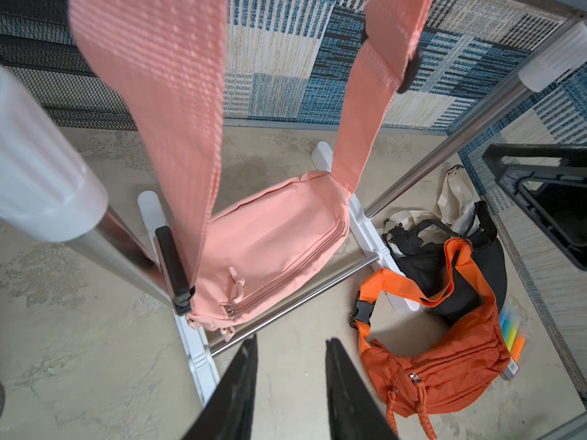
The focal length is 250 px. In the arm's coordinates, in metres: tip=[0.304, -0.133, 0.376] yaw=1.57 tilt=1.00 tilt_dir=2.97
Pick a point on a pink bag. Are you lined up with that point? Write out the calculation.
Pink bag: pixel (152, 46)
Where the gripper would land if lowered vertically: (235, 359)
Gap right in the picture ~ -0.053 m
Gap up in the picture ~ 0.060 m
Picture right, in the arm's axes = (cos(yaw), sin(yaw)) = (cos(1.57), sin(1.57)) = (0.001, 1.000)
Picture up, in the arm's axes = (-sin(yaw), cos(yaw)) = (-1.000, 0.001)
Move = gap right * picture right + gap up * picture up = -0.053 * (0.001, 1.000) + 0.060 * (-1.000, 0.001) = (-0.060, -0.053) m
New position = tip + move = (0.304, -0.133) + (-0.060, -0.053) = (0.244, -0.186) m
Length of the move = sqrt((-0.060)**2 + (-0.053)**2) = 0.080 m
Lined up (within 0.02 m)? 0.080 >= 0.02, so no
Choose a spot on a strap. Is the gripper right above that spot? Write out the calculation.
Strap: pixel (362, 120)
Where the gripper would land if lowered vertically: (235, 359)
Gap right in the picture ~ 0.065 m
Gap up in the picture ~ 0.162 m
Picture right, in the arm's axes = (cos(yaw), sin(yaw)) = (cos(1.57), sin(1.57)) = (0.001, 1.000)
Picture up, in the arm's axes = (-sin(yaw), cos(yaw)) = (-1.000, 0.001)
Move = gap right * picture right + gap up * picture up = 0.065 * (0.001, 1.000) + 0.162 * (-1.000, 0.001) = (-0.162, 0.065) m
New position = tip + move = (0.304, -0.133) + (-0.162, 0.065) = (0.142, -0.068) m
Length of the move = sqrt((-0.162)**2 + 0.065**2) = 0.175 m
Lined up (within 0.02 m)? 0.175 >= 0.02, so no
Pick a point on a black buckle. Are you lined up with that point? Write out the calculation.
Black buckle: pixel (416, 61)
Where the gripper would land if lowered vertically: (235, 359)
Gap right in the picture ~ 0.058 m
Gap up in the picture ~ 0.132 m
Picture right, in the arm's axes = (cos(yaw), sin(yaw)) = (cos(1.57), sin(1.57)) = (0.001, 1.000)
Picture up, in the arm's axes = (-sin(yaw), cos(yaw)) = (-1.000, 0.001)
Move = gap right * picture right + gap up * picture up = 0.058 * (0.001, 1.000) + 0.132 * (-1.000, 0.001) = (-0.132, 0.058) m
New position = tip + move = (0.304, -0.133) + (-0.132, 0.058) = (0.172, -0.075) m
Length of the move = sqrt((-0.132)**2 + 0.058**2) = 0.144 m
Lined up (within 0.02 m)? 0.144 >= 0.02, so no
